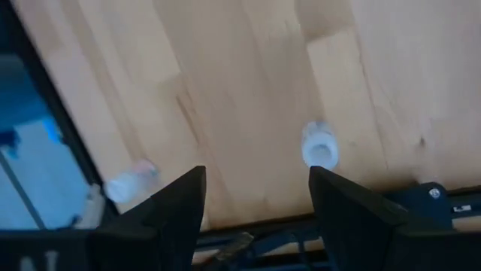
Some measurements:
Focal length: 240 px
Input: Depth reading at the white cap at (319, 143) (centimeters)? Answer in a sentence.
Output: I'd say 21.0 cm.
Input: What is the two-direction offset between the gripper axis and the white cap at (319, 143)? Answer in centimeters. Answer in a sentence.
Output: Move 6.0 cm to the right and 2.7 cm down.
